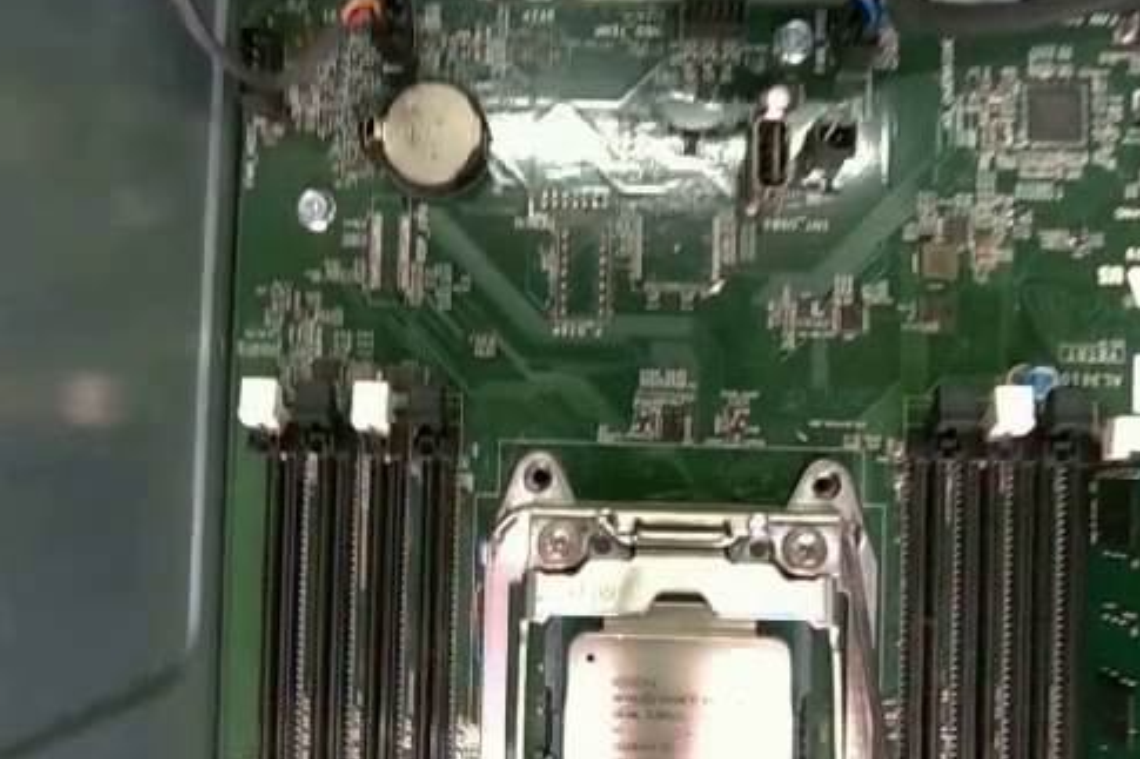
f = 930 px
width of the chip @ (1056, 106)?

about 1.2 cm

